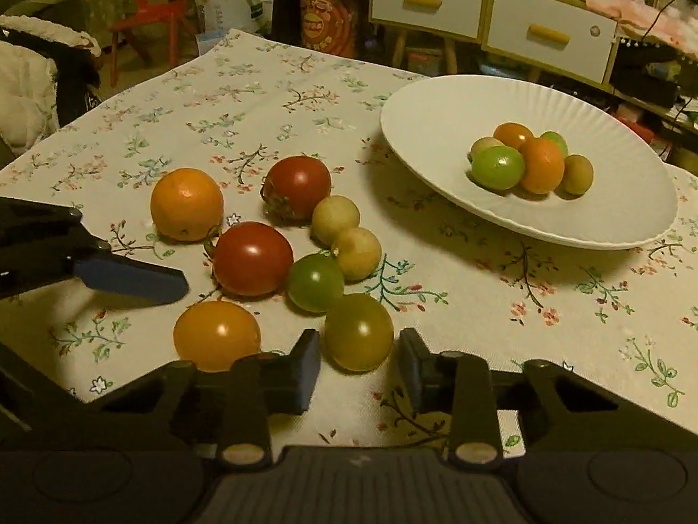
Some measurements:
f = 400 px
width of the green tomato @ x=316, y=280 in scene (inches):
1
the plate @ x=431, y=121 ↔ the green tomato @ x=316, y=280 distance (inches):
6
farther of the plate and the red tomato @ x=251, y=258:
plate
